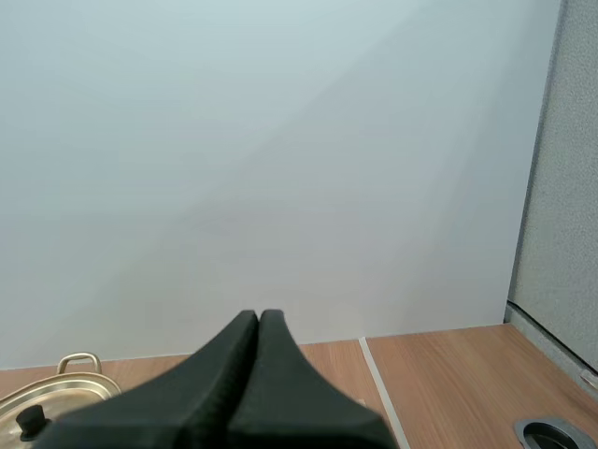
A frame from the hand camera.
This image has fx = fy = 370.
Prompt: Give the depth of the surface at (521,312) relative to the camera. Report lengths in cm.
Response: Approximately 62.7 centimeters

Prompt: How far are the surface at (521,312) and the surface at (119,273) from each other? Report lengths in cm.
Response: Approximately 66.6 centimeters

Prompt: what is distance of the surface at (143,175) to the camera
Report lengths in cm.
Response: Approximately 49.2 centimeters

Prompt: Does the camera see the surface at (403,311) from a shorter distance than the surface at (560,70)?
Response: No

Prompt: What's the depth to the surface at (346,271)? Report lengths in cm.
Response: Approximately 58.4 centimeters

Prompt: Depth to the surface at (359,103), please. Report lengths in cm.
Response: Approximately 49.3 centimeters

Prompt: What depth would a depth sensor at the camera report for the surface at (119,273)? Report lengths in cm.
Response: Approximately 54.1 centimeters

